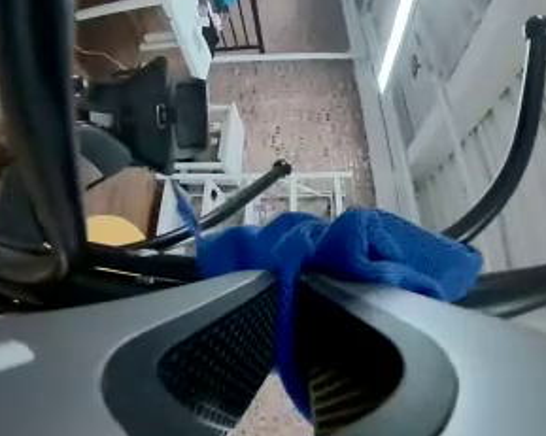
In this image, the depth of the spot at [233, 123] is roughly 324 cm.
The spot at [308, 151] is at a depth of 348 cm.
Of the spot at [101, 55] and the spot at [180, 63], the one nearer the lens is the spot at [101, 55].
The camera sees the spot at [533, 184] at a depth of 140 cm.
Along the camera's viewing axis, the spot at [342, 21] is 387 cm out.
